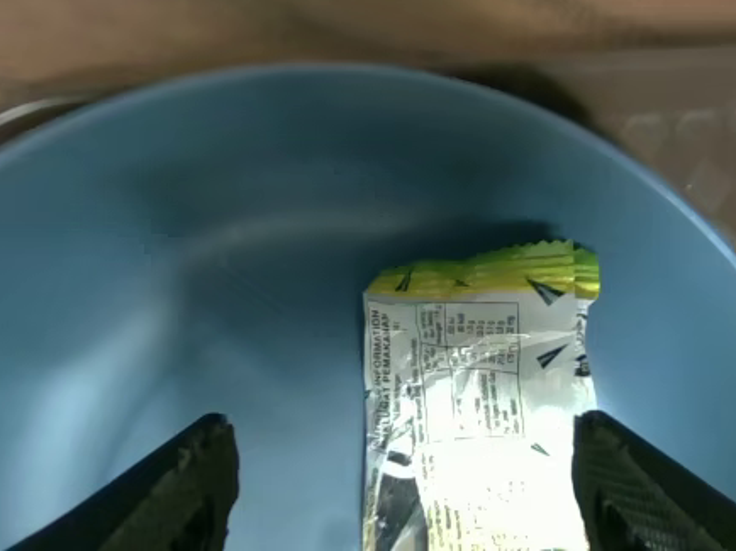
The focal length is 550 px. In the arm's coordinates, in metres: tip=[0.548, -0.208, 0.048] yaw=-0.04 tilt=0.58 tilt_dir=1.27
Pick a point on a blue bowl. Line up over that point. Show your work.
Blue bowl: at (111, 290)
Going straight down, the gripper lands at: (370, 405)
Error right in the image ≈ -0.058 m
Error up in the image ≈ 0.027 m
Image right, in the arm's axes = (cos(yaw), sin(yaw)) = (cos(-0.04), sin(-0.04)) = (0.999, -0.040)
Image up, in the arm's axes = (-sin(yaw), cos(yaw)) = (0.040, 0.999)
Move = error right × image right + error up × image up = -0.058 × (0.999, -0.040) + 0.027 × (0.040, 0.999) = (-0.057, 0.029) m
New position = tip + move = (0.548, -0.208) + (-0.057, 0.029) = (0.491, -0.179) m
Length of the move = √((-0.057)² + 0.029²) = 0.064 m
Lined up to begin with (within 0.02 m)? 0.064 ≥ 0.02, so no
